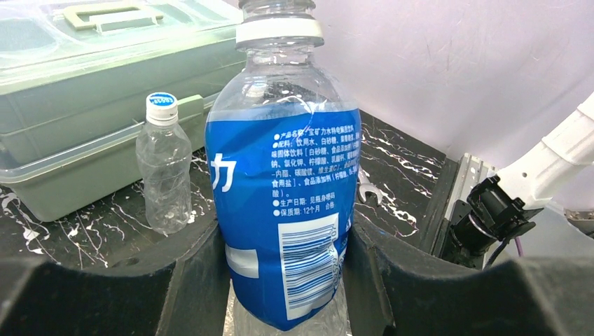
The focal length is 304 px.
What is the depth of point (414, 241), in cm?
53.0
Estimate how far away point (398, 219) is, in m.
0.557
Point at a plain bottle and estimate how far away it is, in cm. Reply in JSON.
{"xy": [164, 182], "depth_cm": 35.3}
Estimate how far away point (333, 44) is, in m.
0.791
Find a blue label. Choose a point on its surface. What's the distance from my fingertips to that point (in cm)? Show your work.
Where the fingertips would meet: pixel (286, 206), depth ≈ 14.9 cm
Blue label: pixel (284, 203), depth ≈ 9.2 cm
Ahead = object depth - fingertip depth = 9.2 - 14.9 = -5.7 cm
Right of the fingertips ≈ 0.0 cm
Down from the fingertips ≈ -0.8 cm
Straight-line distance = sqrt(ahead^2 + right^2 + down^2) = sqrt((-5.7)^2 + 0.0^2 + (-0.8)^2) = 5.8 cm
